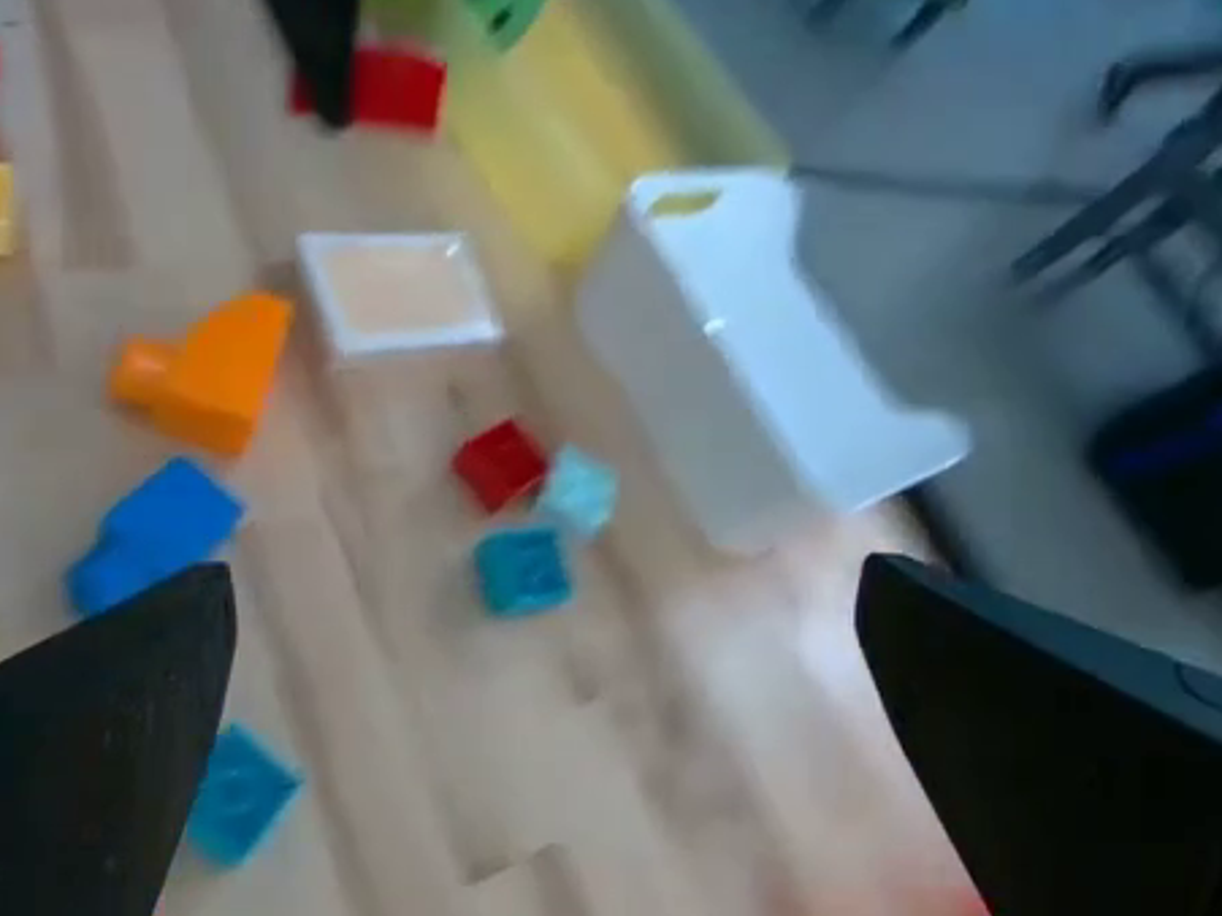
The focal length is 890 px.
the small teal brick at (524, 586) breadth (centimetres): 3.5
